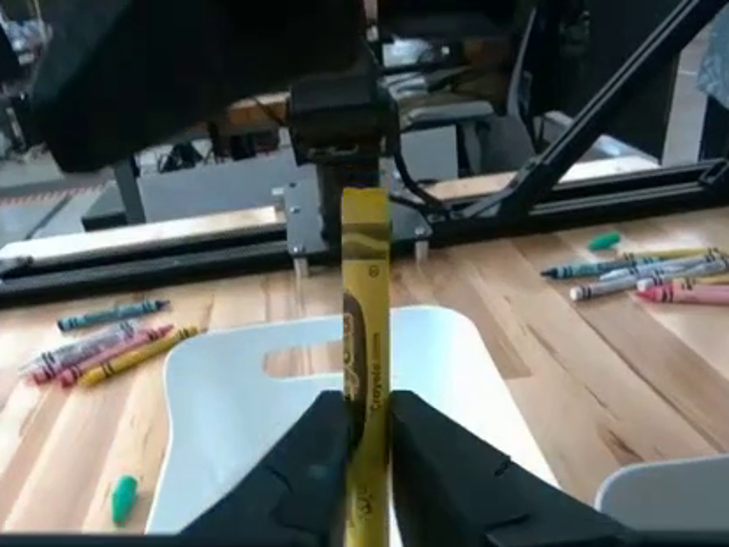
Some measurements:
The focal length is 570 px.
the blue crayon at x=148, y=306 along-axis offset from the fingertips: 36 centimetres
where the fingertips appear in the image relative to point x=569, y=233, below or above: below
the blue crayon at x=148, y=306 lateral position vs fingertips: 16 centimetres to the left
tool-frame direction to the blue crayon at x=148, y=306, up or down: down
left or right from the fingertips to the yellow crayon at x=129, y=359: left
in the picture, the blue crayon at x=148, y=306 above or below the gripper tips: above
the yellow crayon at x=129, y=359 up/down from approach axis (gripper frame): 11 centimetres down
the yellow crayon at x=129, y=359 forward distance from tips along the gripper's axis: 28 centimetres
